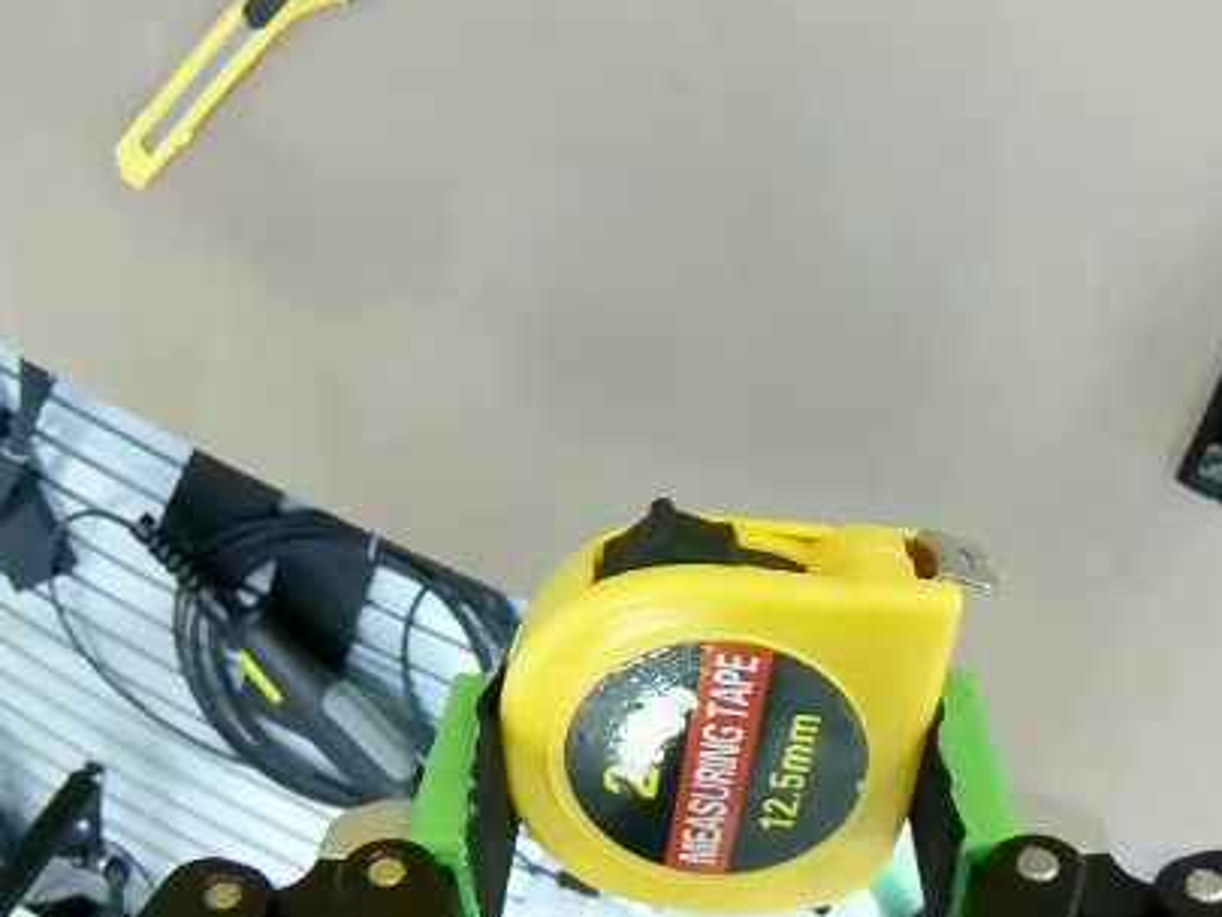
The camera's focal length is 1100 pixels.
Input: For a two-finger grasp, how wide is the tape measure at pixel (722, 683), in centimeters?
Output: 4.9 cm
